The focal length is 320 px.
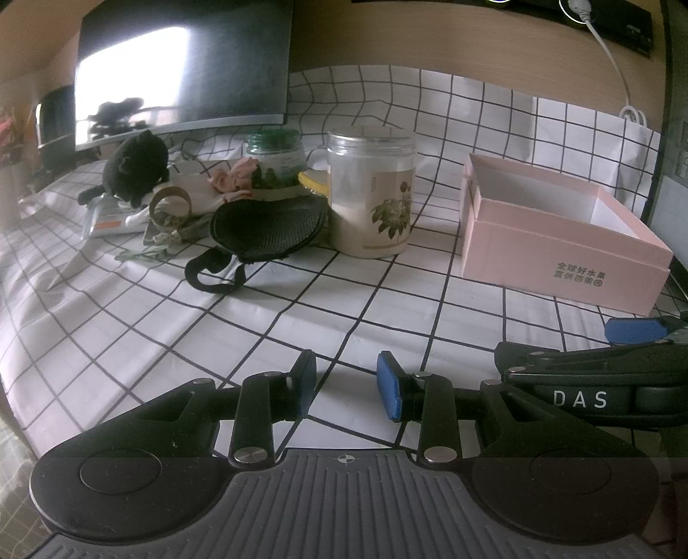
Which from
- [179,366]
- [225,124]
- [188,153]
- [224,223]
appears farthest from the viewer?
[188,153]

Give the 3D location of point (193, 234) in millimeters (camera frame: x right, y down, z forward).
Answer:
(-153, -49, 289)

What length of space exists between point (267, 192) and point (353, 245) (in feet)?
0.541

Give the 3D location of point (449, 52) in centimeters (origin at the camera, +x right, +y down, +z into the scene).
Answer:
(15.1, -34.6, 37.1)

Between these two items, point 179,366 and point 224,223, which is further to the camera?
point 224,223

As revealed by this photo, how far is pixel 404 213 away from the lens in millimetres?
253

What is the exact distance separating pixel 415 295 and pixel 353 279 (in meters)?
0.048

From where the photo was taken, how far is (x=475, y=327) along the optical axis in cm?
19.6

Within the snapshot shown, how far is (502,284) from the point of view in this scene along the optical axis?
0.761ft

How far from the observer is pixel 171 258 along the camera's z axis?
0.264 metres

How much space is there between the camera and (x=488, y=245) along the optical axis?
0.717ft

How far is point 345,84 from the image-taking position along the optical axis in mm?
436

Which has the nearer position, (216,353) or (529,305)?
(216,353)

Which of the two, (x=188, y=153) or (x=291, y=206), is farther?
(x=188, y=153)

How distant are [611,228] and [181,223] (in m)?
0.471

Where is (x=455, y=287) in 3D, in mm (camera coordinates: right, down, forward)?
(81, 3, 234)

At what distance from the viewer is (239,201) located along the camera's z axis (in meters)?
0.294

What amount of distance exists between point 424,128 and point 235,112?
11.19 inches

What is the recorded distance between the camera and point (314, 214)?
25.7 cm

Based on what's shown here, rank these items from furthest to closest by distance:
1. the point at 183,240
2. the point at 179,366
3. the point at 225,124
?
the point at 225,124 → the point at 183,240 → the point at 179,366

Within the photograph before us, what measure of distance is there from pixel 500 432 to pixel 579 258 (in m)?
0.200

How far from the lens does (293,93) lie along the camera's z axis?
48.2 cm

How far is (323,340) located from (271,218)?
136 mm
